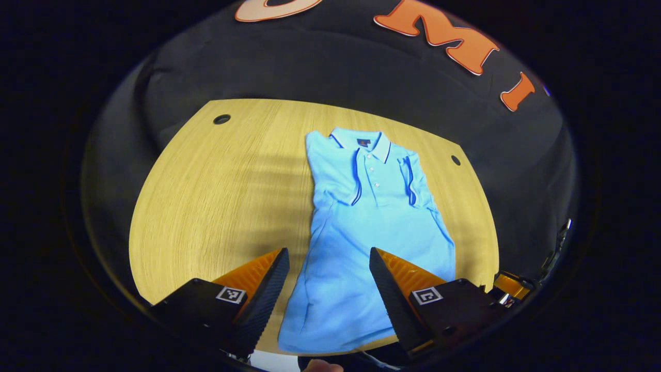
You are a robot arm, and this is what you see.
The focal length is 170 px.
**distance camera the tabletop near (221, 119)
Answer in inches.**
15 inches

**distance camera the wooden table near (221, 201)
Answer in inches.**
10 inches

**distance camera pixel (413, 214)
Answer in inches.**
13 inches

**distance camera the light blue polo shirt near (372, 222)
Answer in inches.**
12 inches

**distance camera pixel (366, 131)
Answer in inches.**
19 inches

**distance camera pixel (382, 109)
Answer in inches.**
21 inches

